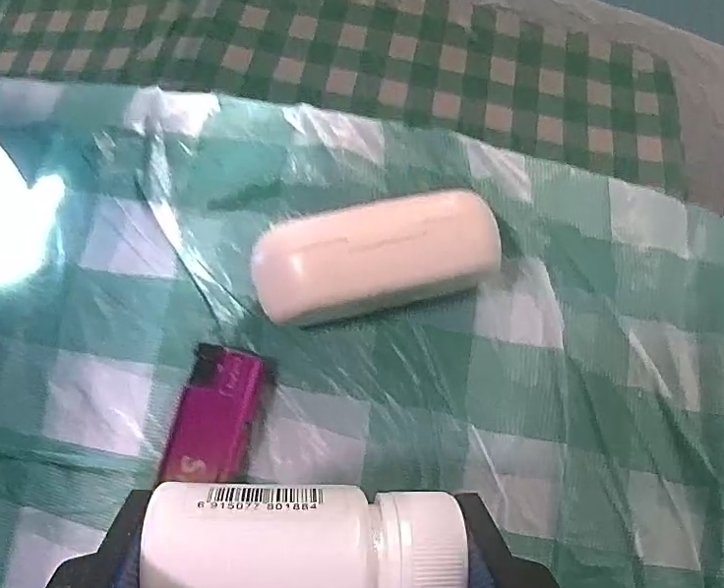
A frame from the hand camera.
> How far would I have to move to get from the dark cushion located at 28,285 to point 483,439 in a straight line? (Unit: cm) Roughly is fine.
not in this picture
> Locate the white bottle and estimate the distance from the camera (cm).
271,569, 9 centimetres
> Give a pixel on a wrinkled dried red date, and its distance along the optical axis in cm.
can't see any wrinkled dried red date
